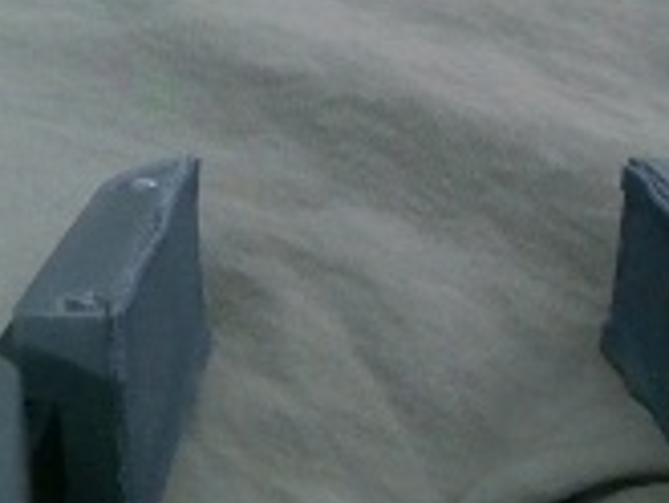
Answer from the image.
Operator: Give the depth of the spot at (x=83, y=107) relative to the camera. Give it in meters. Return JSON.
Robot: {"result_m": 0.109}
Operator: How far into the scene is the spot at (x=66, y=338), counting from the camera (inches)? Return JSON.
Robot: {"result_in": 2.7}
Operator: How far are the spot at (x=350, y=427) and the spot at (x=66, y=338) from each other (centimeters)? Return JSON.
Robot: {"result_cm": 3.5}
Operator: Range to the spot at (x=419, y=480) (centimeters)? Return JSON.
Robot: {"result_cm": 9.2}
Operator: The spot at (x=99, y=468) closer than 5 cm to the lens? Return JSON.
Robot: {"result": false}
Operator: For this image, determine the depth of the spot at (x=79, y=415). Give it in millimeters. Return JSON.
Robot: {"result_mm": 71}
